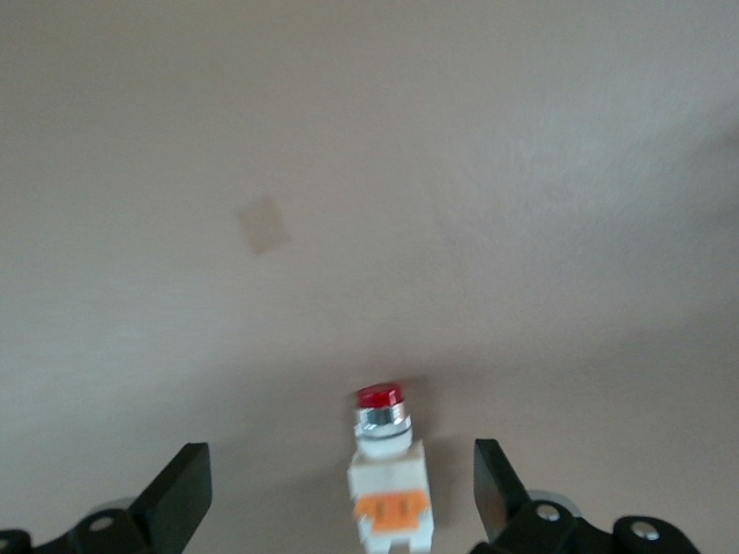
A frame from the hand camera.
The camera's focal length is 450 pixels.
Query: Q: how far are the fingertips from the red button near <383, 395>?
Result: 6.3 centimetres
